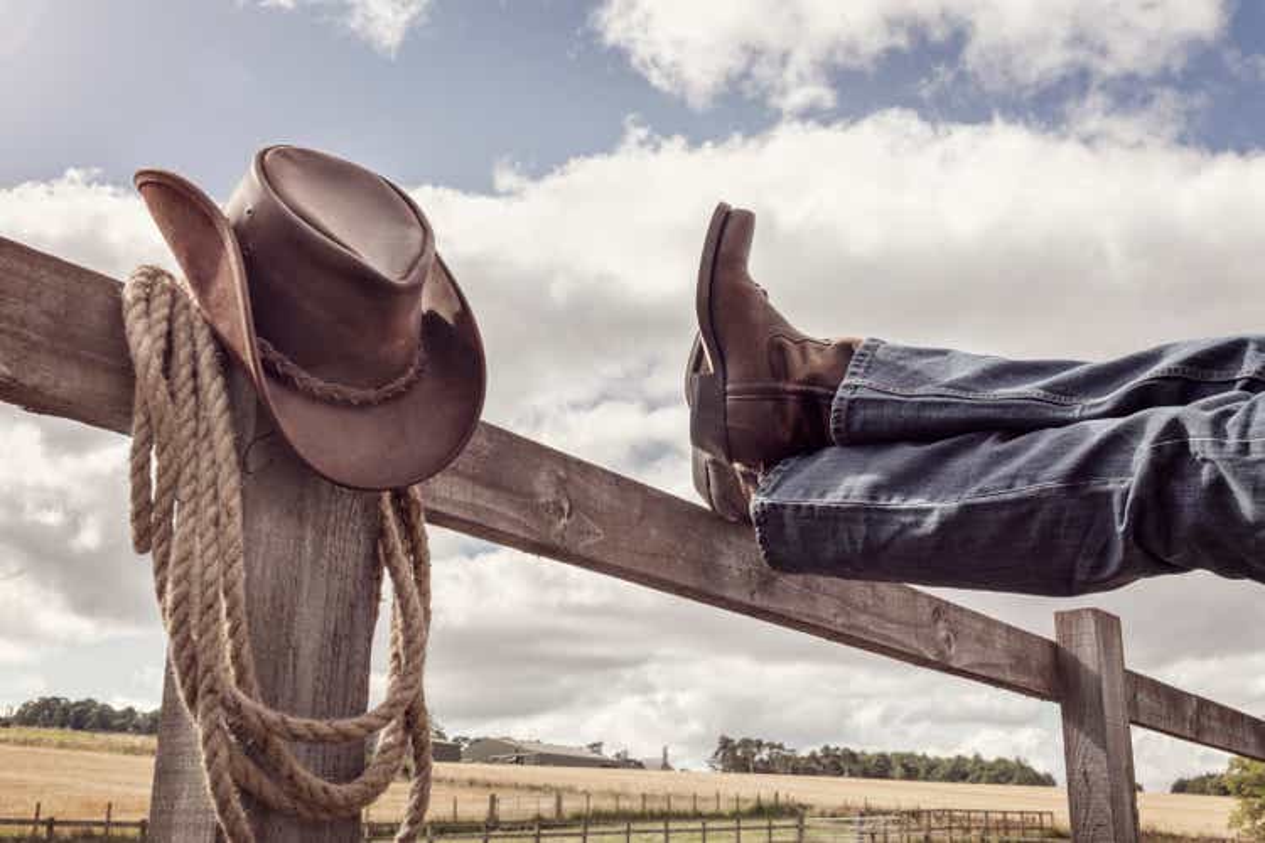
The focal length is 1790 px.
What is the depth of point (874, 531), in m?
1.613
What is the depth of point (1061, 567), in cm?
156.8
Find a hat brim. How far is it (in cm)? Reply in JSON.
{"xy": [304, 417], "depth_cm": 142.6}
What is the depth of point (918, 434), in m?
1.634
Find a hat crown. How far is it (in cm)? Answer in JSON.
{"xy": [333, 265], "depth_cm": 140.9}
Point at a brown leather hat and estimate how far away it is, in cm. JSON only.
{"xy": [331, 312], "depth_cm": 142.3}
